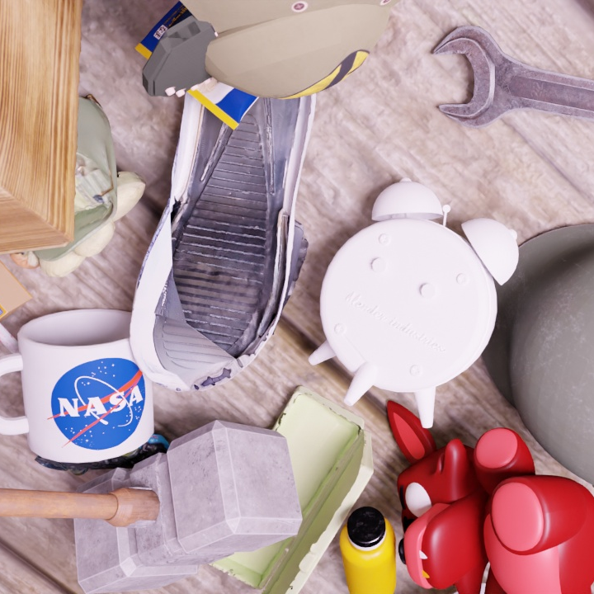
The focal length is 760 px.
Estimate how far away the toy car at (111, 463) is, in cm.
62.4
